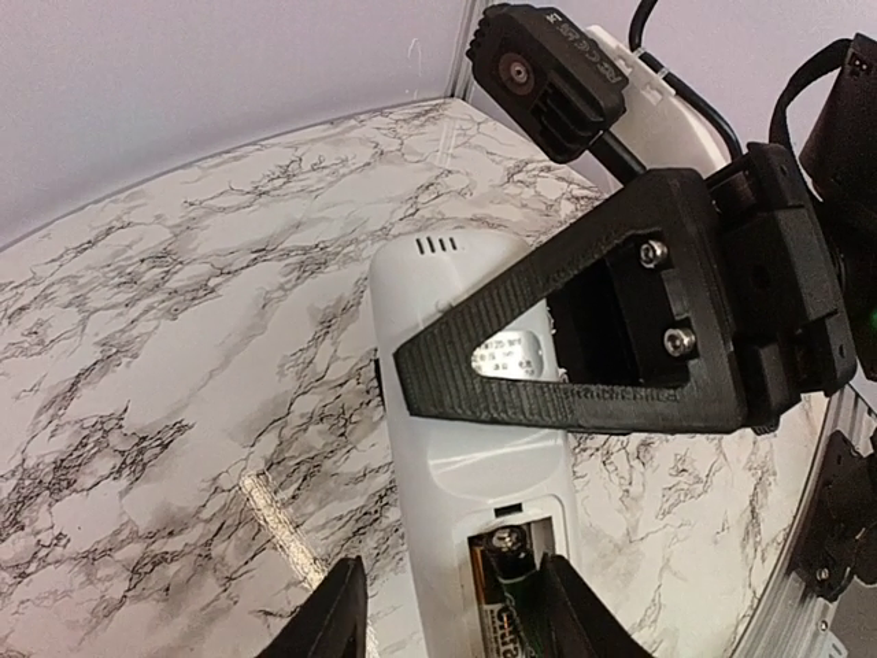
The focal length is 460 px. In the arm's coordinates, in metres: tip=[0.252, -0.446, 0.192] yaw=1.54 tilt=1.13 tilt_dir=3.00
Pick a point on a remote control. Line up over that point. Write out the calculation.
Remote control: at (467, 453)
Spot straight below the gripper: (446, 583)
Offset right in the picture: about 0.001 m
Offset up in the picture: about 0.026 m
Picture right, in the arm's axes = (cos(yaw), sin(yaw)) = (cos(1.54), sin(1.54)) = (0.031, 1.000)
Picture up, in the arm's axes = (-sin(yaw), cos(yaw)) = (-1.000, 0.031)
Move = offset right * picture right + offset up * picture up = 0.001 * (0.031, 1.000) + 0.026 * (-1.000, 0.031) = (-0.026, 0.002) m
New position = tip + move = (0.252, -0.446) + (-0.026, 0.002) = (0.226, -0.444) m
Length of the move = sqrt((-0.026)^2 + 0.002^2) = 0.026 m
Lined up to begin with (within 0.02 m)? 0.026 >= 0.02, so no
